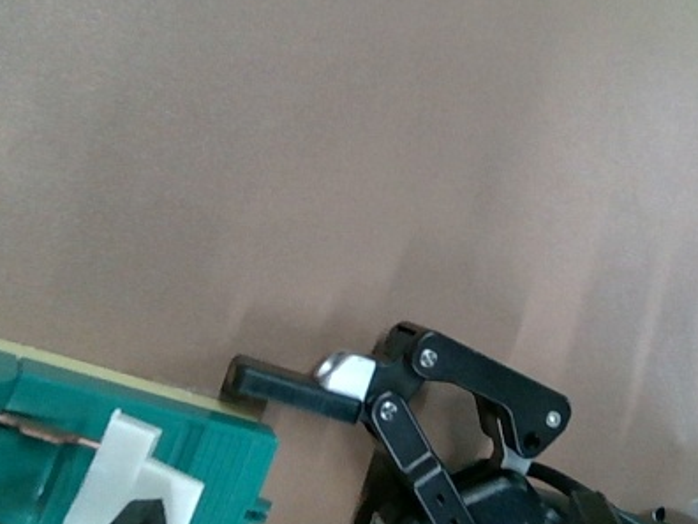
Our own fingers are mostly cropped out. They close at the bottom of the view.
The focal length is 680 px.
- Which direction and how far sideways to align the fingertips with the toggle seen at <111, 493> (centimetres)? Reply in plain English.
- The left/right displacement of the toggle seen at <111, 493> relative to the tool tip is 5.5 cm to the left.
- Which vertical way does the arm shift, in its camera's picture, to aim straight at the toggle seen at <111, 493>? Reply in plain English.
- Per the wrist feed, pointing the jaws at the toggle seen at <111, 493> needs a move up.
